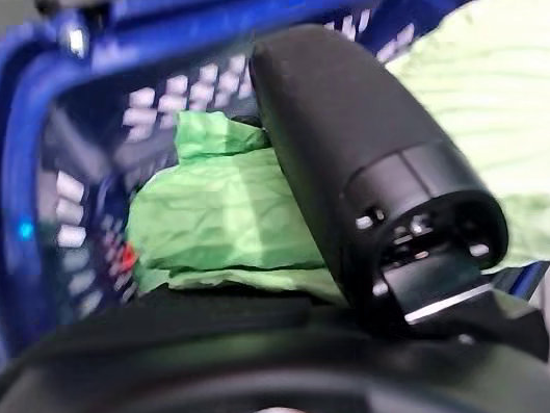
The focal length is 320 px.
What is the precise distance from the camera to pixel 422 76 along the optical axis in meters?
0.097

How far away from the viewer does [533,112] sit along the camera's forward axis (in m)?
0.085

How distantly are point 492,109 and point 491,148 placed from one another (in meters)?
0.011

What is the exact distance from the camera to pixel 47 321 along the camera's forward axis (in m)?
0.149

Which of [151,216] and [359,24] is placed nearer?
[151,216]

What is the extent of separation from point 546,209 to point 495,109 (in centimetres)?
3.4

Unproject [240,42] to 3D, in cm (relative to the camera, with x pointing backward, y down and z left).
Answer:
(-22.3, -12.1, 2.5)

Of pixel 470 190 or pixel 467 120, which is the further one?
pixel 467 120

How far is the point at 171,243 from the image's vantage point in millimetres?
102

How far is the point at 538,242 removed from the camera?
0.098 meters

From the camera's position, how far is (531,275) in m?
0.222

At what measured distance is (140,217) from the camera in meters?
0.106

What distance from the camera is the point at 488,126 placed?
8.7cm

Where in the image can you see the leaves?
(216, 215)

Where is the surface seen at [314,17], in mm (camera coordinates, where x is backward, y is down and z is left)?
(-247, -156, -33)

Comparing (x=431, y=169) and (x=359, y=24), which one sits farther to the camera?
(x=359, y=24)

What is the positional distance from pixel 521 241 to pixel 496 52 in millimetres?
59
